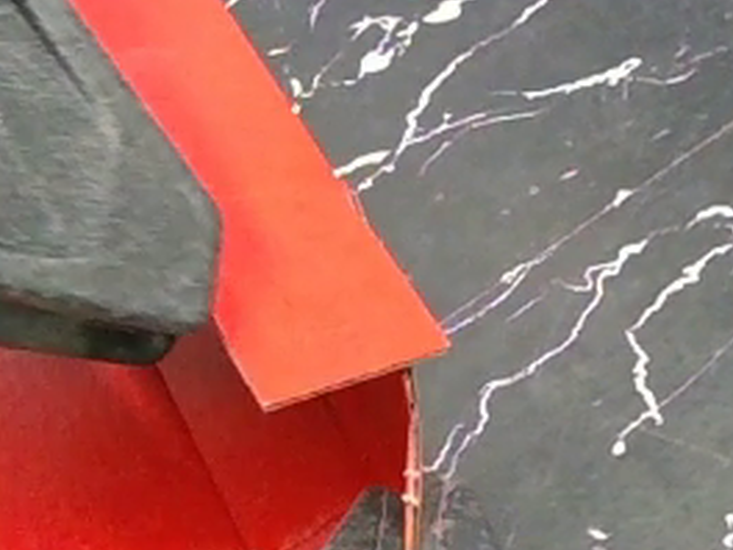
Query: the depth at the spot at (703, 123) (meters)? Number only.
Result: 0.261
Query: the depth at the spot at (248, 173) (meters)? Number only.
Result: 0.141
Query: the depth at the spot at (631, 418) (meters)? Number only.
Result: 0.221
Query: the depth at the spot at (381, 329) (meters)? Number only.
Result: 0.130
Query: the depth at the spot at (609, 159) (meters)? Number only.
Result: 0.258
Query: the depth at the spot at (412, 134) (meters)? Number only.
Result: 0.270
